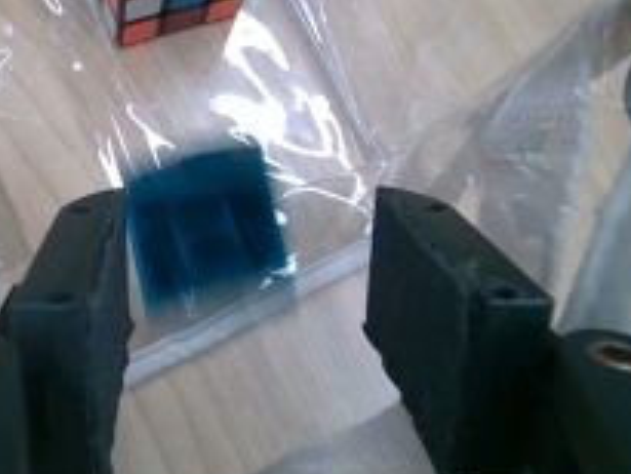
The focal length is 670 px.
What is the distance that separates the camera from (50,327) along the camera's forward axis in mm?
68

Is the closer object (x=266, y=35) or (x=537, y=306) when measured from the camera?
(x=537, y=306)

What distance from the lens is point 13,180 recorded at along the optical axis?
238 mm

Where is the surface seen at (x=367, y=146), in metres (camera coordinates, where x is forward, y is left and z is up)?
(0.289, -0.021, 0.039)

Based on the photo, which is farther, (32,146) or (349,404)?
(349,404)

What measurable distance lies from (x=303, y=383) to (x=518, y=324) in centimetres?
19.2

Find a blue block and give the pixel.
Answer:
(207, 229)

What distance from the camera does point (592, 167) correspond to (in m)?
0.325

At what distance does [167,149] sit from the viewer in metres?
0.261

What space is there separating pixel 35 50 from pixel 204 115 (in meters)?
0.073

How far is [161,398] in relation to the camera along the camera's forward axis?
0.241 meters

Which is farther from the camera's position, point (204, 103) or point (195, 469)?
point (204, 103)

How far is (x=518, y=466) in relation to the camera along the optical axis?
0.078 m

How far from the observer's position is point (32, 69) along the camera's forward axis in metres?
0.249

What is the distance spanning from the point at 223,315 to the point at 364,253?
0.063 meters

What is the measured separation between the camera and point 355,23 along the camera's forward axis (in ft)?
0.987

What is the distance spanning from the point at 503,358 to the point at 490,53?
271mm

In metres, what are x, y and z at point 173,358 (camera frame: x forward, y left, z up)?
(0.242, 0.052, -0.044)
